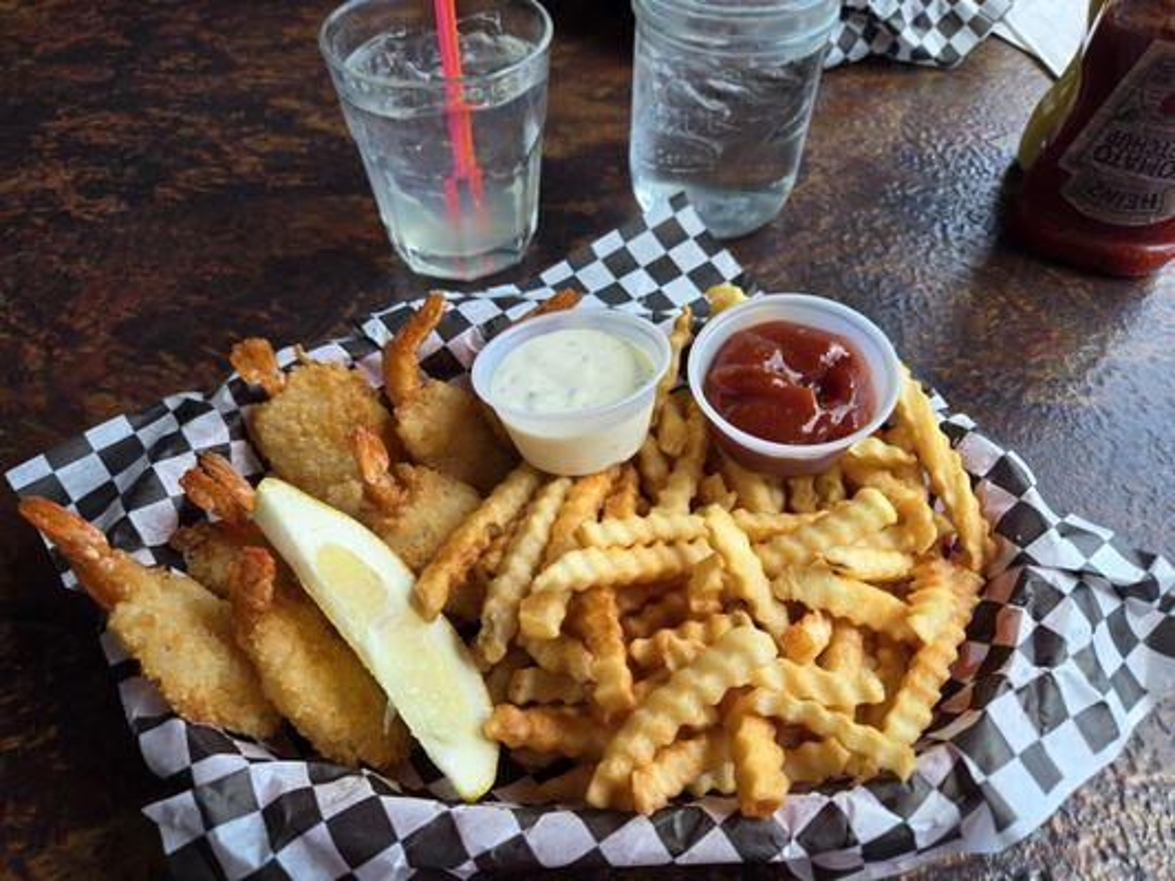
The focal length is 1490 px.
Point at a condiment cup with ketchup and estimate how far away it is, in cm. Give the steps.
Pixel: (792, 382)
Endpoints: (691, 382), (900, 382)
Apparent size = 900 - 691 = 209 px
Actual size ≈ 5.9 cm
Depth = focal length × actual size / apparent size = 1490 × 5.9 / 209 = 42.1 cm
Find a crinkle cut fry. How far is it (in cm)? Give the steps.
Pixel: (944, 474)
Endpoints: (904, 368), (984, 564)
Apparent size = √((984 - 904)² + (564 - 368)²) = 212 px
Actual size ≈ 5.7 cm
Depth = focal length × actual size / apparent size = 1490 × 5.7 / 212 = 40.1 cm
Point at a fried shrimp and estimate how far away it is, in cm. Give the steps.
Pixel: (164, 626)
Endpoints: (27, 498), (272, 732)
Apparent size = √((272 - 27)² + (732 - 498)²) = 339 px
Actual size ≈ 8.6 cm
Depth = focal length × actual size / apparent size = 1490 × 8.6 / 339 = 37.8 cm
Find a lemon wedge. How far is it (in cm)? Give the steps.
Pixel: (386, 631)
Endpoints: (274, 479), (494, 774)
Apparent size = √((494 - 274)² + (774 - 479)²) = 368 px
Actual size ≈ 9.3 cm
Depth = focal length × actual size / apparent size = 1490 × 9.3 / 368 = 37.7 cm
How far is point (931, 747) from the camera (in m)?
0.36
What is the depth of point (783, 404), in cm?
40.8
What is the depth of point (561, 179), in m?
0.57
